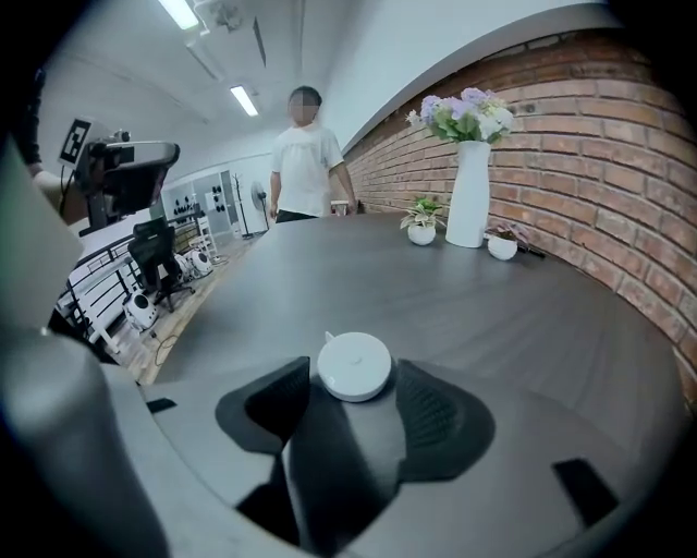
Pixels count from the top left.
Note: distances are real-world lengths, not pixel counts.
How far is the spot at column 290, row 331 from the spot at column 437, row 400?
13 centimetres
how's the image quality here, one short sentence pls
It's well lit and mostly clear, with strong fisheye distortion and dark corners.
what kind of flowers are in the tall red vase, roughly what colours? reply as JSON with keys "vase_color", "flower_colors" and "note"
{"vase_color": "white", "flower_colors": ["purple", "white"], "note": "The tall vase is white, not red; can't be sure of the flower type."}
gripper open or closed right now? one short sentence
It's partly open, with its two black fingers apart on either side of a round object.
